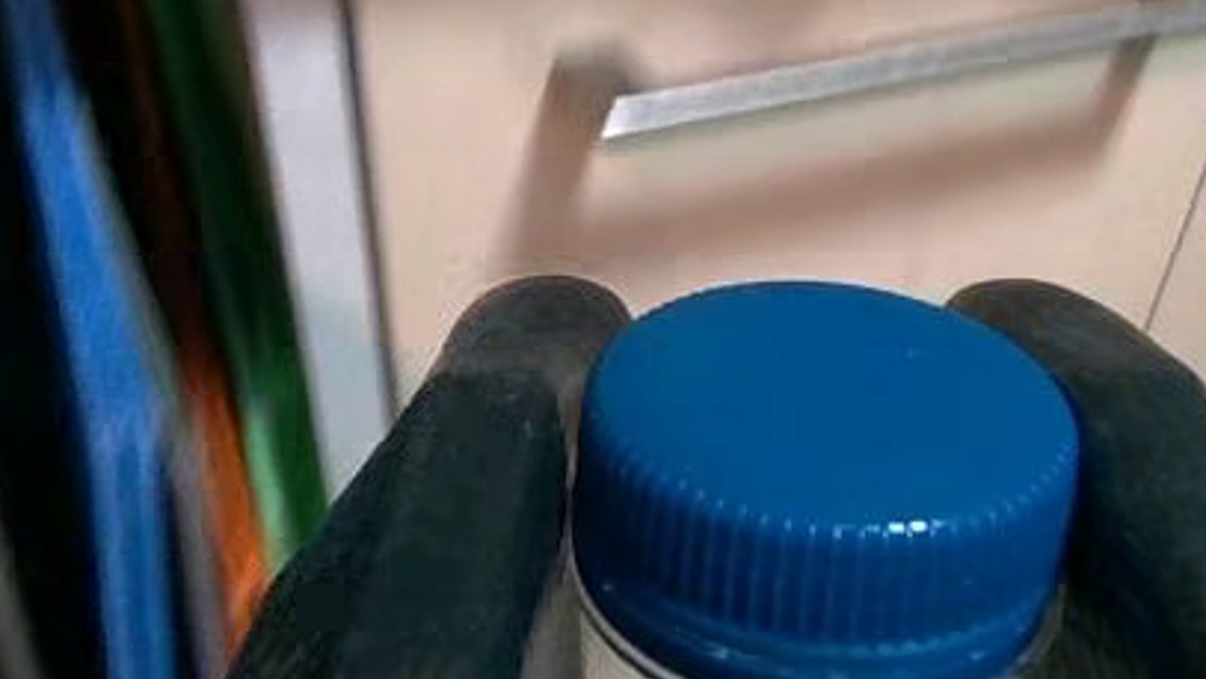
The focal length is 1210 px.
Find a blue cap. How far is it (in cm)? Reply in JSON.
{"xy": [831, 469], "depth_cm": 6.7}
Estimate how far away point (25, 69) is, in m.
0.231
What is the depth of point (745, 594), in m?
0.064
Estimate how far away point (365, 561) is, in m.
0.062
